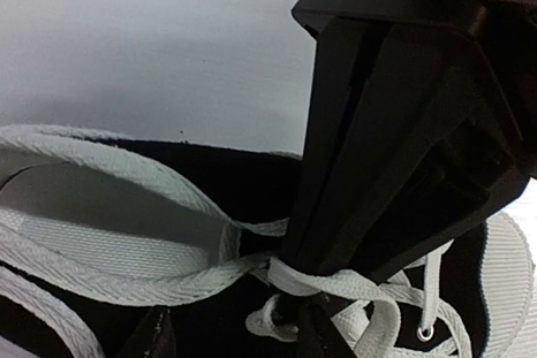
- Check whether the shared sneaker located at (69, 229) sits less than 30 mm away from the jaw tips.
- No.
